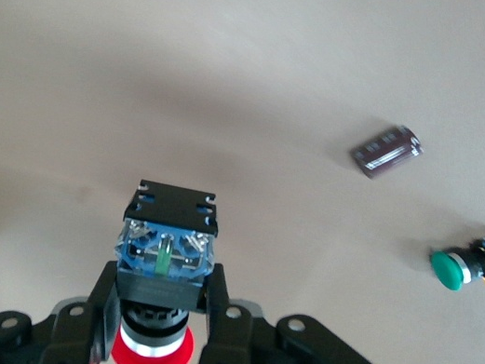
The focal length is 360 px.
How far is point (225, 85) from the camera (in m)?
0.350
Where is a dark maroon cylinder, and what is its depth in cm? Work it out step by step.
Position in the image: (397, 145)
Opposite edges: (379, 135), (394, 166)
Apparent size = sqrt((394 - 379)**2 + (166 - 135)**2) = 34 px
Real size ~ 3.2 cm
Depth = focal length * real size / apparent size = 360 * 3.2 / 34 = 33.9 cm
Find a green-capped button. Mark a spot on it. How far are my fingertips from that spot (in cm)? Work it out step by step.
Where the fingertips would meet: pixel (166, 283), depth ~ 16.4 cm
Green-capped button: pixel (445, 266), depth ~ 35.8 cm
Forward = object depth - fingertip depth = 35.8 - 16.4 = 19.4 cm
Right of the fingertips ~ 26.7 cm
Down from the fingertips ~ 5.5 cm
Total distance = sqrt(forward**2 + right**2 + down**2) = sqrt(19.4**2 + 26.7**2 + 5.5**2) = 33.5 cm
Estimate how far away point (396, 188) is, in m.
0.361
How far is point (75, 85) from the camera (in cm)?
36.4
